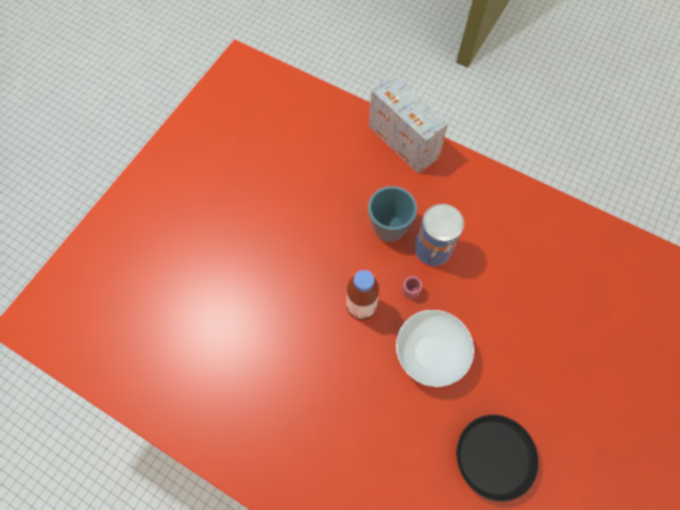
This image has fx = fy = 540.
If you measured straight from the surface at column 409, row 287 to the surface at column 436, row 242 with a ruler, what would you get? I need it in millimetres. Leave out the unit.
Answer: 114
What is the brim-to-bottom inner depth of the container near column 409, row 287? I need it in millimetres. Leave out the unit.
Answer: 30
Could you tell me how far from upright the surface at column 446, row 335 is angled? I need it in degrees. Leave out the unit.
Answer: 53
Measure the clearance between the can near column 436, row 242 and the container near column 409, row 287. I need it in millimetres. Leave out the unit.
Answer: 42
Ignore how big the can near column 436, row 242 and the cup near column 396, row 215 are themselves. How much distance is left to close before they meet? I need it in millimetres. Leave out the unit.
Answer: 15
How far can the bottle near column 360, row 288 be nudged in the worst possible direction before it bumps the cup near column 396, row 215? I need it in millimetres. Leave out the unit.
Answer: 93
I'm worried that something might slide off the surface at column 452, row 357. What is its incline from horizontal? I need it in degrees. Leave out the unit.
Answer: 34
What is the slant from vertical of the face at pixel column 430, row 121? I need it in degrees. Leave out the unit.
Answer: 90
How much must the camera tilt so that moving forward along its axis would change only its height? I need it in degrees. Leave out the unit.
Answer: 22
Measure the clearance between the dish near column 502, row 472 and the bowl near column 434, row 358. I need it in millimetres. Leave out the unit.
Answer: 65
